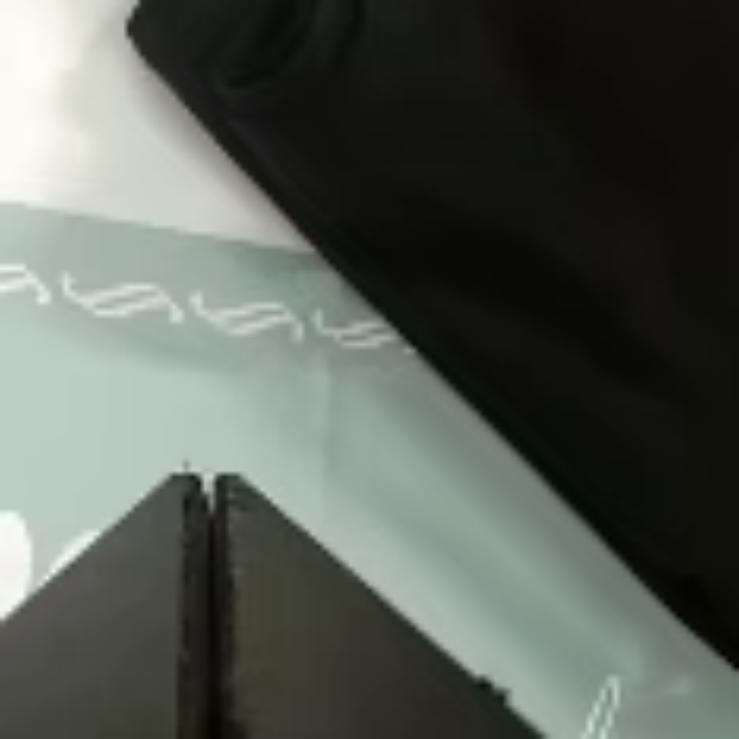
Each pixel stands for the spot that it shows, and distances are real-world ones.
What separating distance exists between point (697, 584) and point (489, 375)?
9.5 centimetres

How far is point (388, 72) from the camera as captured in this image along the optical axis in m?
0.386

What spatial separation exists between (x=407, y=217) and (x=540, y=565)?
0.353 feet

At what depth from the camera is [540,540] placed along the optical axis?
1.416 ft

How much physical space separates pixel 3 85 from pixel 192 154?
51 millimetres

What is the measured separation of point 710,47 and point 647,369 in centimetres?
9.2

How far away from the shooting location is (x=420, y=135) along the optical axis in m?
0.392

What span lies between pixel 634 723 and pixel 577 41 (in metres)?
0.195

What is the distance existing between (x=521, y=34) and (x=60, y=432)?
16.2cm

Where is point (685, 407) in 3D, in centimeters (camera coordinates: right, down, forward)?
(8.9, 1.0, 44.0)

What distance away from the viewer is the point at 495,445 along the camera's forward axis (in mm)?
423

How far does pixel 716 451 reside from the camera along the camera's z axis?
0.447 meters

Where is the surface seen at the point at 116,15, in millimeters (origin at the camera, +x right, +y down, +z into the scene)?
(-61, -86, 360)

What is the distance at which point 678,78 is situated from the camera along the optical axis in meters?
0.428

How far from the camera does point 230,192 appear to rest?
377mm

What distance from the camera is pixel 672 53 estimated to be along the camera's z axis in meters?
0.426

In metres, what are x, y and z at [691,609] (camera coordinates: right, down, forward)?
(0.093, 0.069, 0.454)

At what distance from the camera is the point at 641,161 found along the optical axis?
42.6 centimetres
